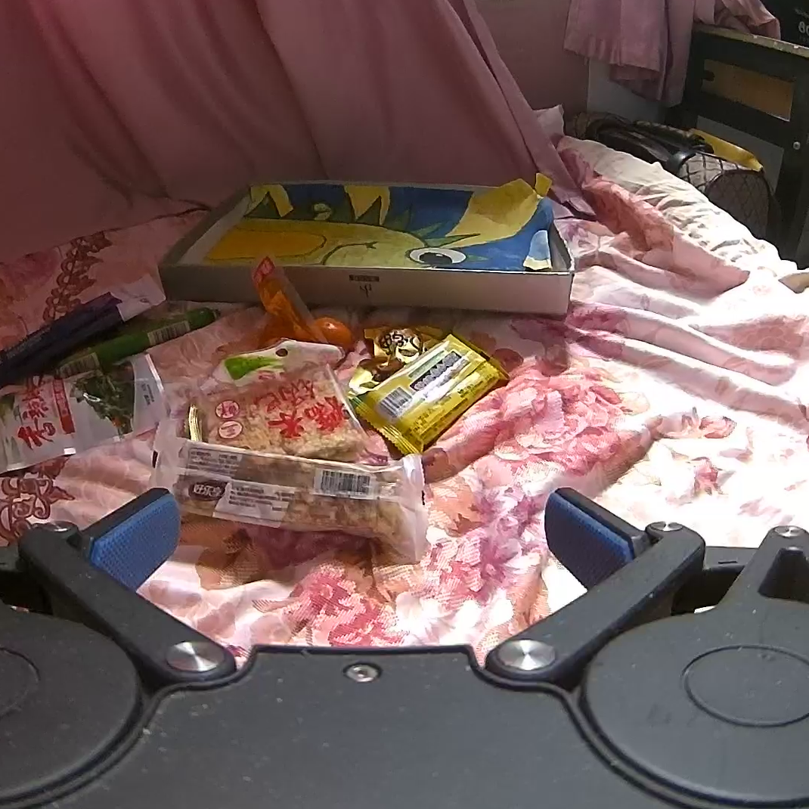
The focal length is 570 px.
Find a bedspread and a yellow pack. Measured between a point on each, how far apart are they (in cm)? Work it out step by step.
Bedspread: at (702, 386), depth ≈ 39.2 cm
Yellow pack: at (424, 397), depth ≈ 37.4 cm
Gap in the image plane ≈ 22.9 cm
Depth gap = 39.2 - 37.4 = 1.8 cm
Distance = √(gap in the image plane² + depth gap²) = √(22.9² + 1.8²) = 23.0 cm
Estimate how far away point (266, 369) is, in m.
0.38
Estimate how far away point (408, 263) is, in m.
0.53
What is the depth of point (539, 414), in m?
0.36
